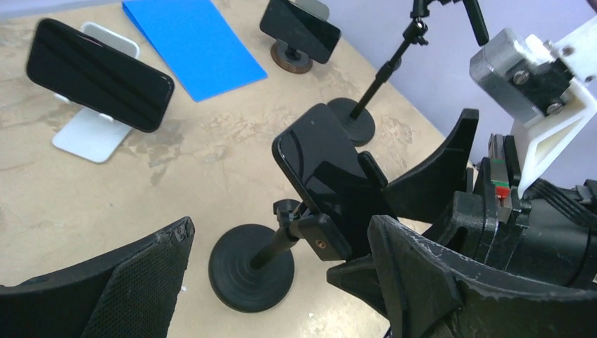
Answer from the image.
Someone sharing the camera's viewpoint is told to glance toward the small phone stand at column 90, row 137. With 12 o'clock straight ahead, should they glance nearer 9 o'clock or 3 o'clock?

9 o'clock

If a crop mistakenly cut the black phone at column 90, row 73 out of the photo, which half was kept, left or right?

right

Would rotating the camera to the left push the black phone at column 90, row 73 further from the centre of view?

no

